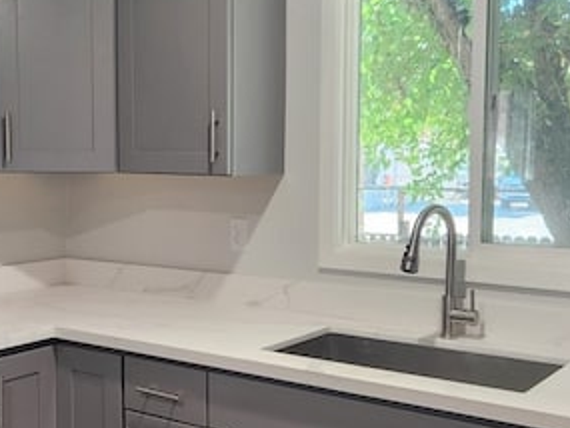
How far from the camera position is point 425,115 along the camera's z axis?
2.51 m

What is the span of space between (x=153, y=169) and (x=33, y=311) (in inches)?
22.3

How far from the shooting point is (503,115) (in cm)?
239

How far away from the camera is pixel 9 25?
2.47 metres

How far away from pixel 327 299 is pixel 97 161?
0.82 metres

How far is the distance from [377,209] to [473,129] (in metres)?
0.38

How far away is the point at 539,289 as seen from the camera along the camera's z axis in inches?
90.5

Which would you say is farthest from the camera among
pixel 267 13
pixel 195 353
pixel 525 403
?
pixel 267 13

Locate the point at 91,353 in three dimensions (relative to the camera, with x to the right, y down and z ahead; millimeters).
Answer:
(-530, 379, 2323)

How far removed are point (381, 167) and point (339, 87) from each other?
270 mm

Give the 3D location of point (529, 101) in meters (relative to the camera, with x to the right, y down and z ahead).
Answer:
(0.65, -0.30, 2.35)

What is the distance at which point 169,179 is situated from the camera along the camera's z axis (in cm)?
294

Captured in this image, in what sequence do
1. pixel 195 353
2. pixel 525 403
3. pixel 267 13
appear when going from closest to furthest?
pixel 525 403, pixel 195 353, pixel 267 13

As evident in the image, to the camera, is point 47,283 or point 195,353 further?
point 47,283

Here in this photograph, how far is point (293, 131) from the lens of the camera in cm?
266

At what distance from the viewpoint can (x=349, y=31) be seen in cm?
259

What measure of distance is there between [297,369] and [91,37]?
1255 millimetres

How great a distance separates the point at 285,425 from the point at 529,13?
1.26 meters

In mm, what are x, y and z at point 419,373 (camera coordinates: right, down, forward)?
(358, 427, 2350)

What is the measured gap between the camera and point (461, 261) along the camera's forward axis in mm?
2392

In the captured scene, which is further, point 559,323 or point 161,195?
point 161,195

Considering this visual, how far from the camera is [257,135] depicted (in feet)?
8.37
